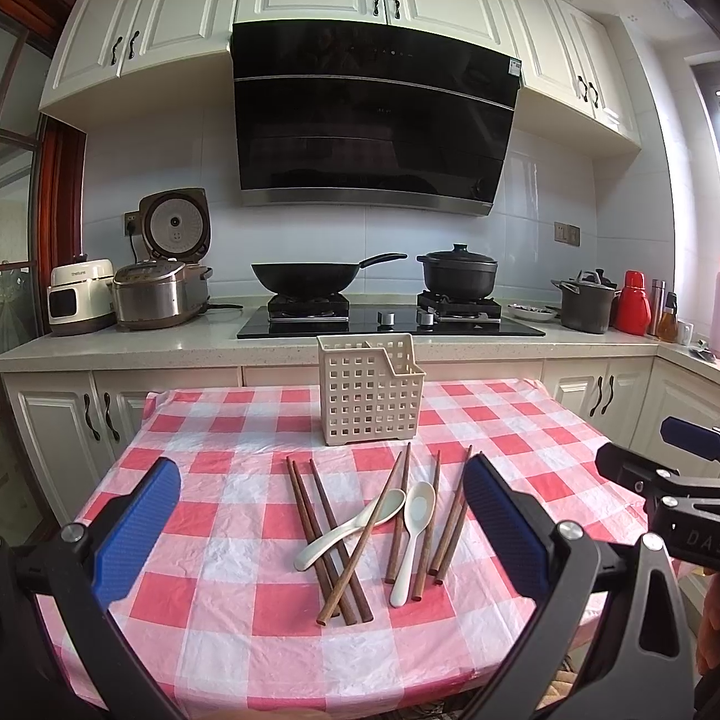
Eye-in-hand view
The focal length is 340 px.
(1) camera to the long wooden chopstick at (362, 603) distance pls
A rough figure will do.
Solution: 237 millimeters.
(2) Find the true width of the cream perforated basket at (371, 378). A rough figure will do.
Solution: 148 millimeters.
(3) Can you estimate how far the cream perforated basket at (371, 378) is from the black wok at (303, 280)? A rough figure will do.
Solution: 476 millimeters.
